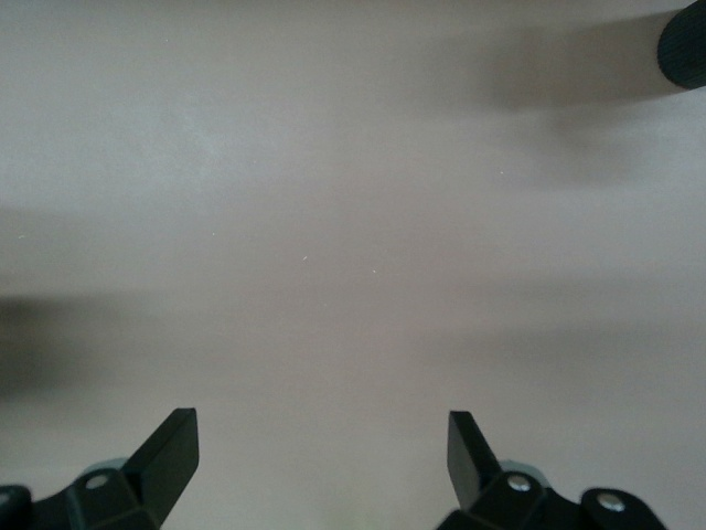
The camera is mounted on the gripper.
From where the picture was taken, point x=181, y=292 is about 60.1 centimeters away.
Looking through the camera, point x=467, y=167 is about 55.5 centimeters away.
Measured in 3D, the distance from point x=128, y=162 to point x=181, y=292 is 18.9 centimeters.
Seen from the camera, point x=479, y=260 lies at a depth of 57.4 centimeters.
